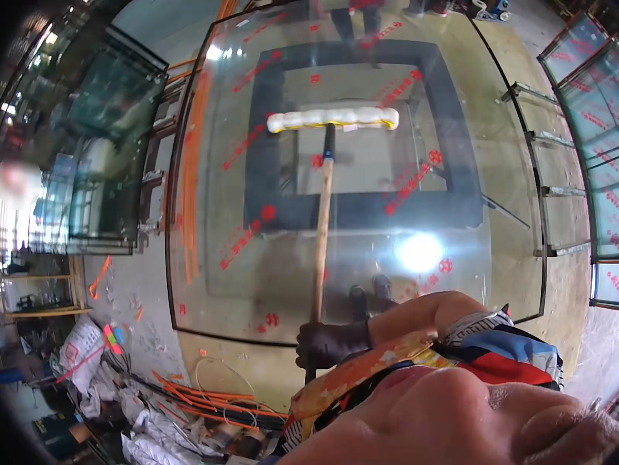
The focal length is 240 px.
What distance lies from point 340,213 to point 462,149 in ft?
1.380

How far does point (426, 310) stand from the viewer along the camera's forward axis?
34.1 cm

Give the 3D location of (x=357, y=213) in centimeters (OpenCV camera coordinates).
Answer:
(13.2, -5.2, 65.2)

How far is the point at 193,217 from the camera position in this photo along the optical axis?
1487 mm

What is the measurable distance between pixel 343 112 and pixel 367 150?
1.589 feet

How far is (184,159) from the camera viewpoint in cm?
149.1

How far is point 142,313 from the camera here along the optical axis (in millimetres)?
1541

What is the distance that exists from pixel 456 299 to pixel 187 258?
155.4 cm

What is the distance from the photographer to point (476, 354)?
18.0cm

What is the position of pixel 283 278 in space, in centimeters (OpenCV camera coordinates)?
(-14.3, 24.6, 125.8)

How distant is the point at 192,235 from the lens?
4.805 ft

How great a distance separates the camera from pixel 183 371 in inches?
55.18

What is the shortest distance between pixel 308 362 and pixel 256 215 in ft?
1.381

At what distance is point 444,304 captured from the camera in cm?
32.5

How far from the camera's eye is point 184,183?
58.95 inches

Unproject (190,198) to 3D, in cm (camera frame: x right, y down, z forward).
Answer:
(-83.5, -23.4, 150.5)
